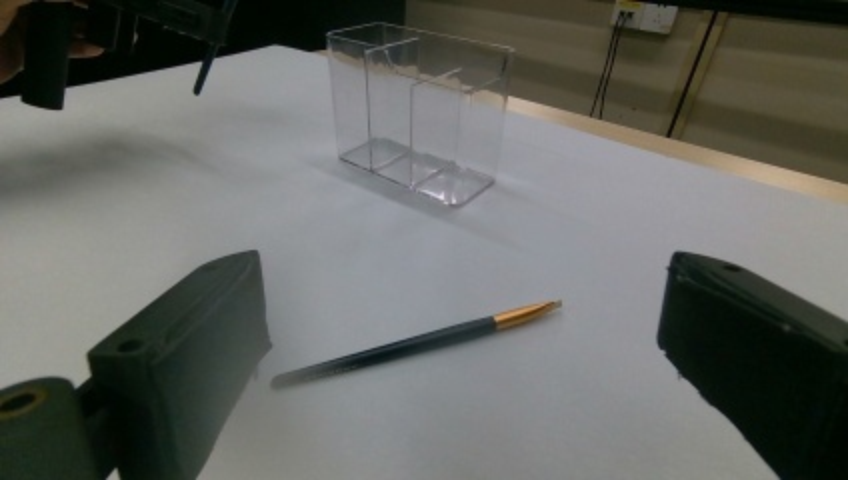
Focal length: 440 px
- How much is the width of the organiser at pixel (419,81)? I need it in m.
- 0.13 m
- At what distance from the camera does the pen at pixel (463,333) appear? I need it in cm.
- 21 cm
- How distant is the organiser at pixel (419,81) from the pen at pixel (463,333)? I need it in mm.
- 162 mm
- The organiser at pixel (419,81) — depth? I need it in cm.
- 28 cm
